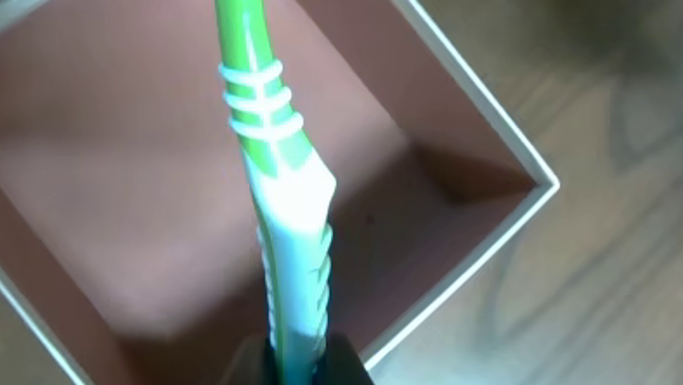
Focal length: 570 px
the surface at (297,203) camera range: 73 millimetres
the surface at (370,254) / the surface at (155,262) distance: 115 millimetres
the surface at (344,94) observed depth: 318 millimetres
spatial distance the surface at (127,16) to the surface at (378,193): 163 millimetres
